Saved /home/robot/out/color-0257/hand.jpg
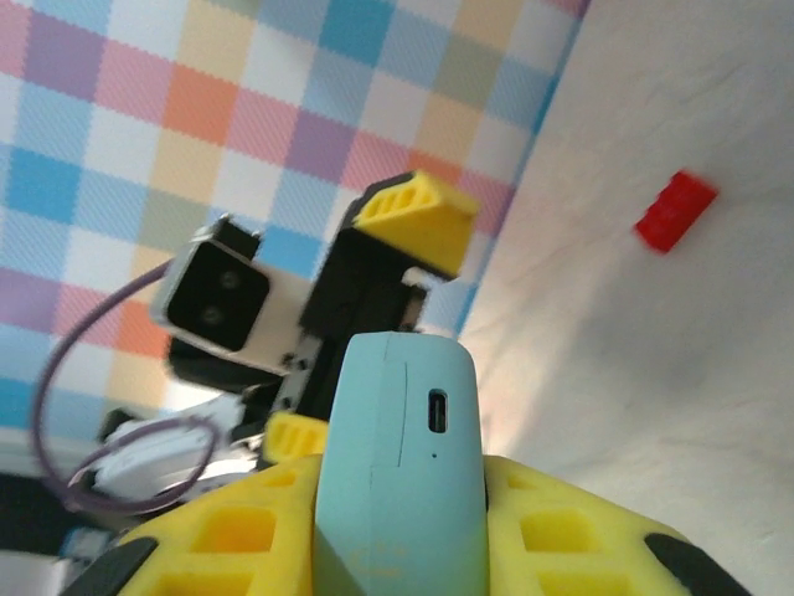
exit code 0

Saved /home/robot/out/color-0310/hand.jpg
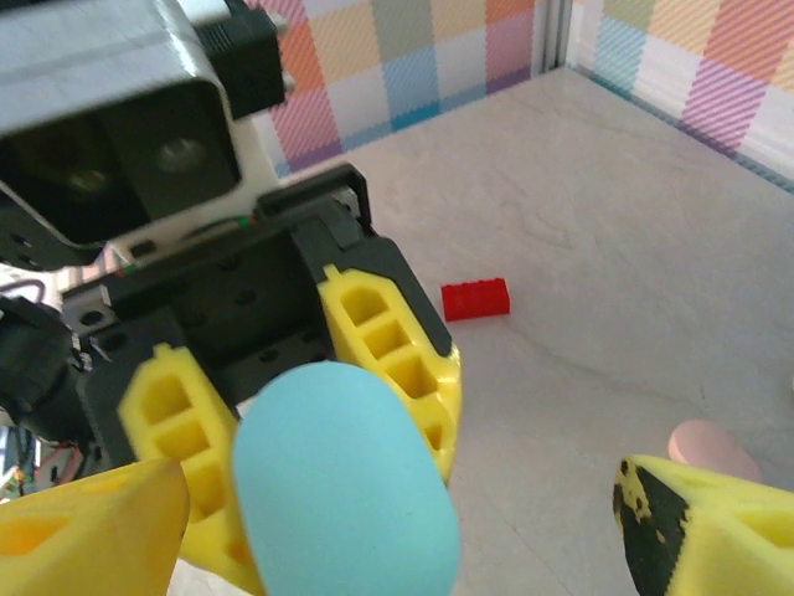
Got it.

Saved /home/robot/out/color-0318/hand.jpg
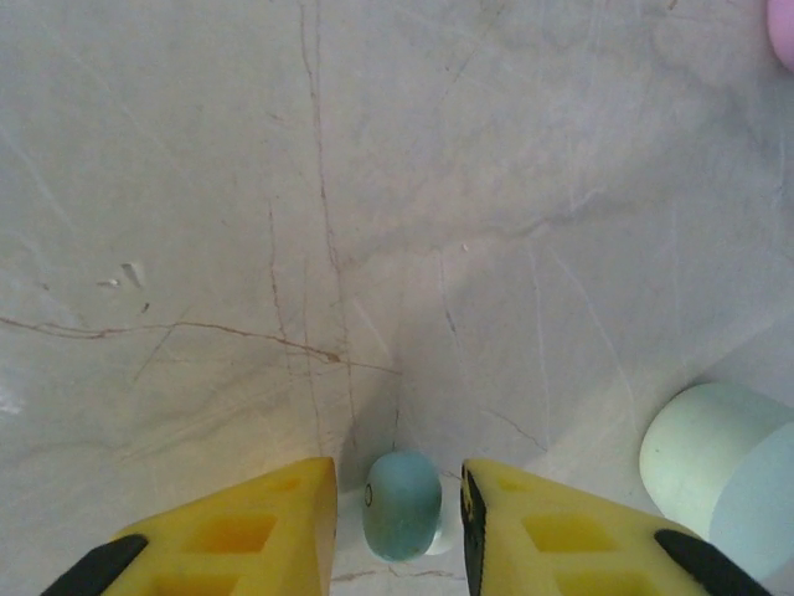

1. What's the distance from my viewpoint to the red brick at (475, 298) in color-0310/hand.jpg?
471 mm.
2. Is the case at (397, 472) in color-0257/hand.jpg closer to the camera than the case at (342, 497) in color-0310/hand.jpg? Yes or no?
Yes.
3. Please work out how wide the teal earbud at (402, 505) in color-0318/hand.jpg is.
14 mm.
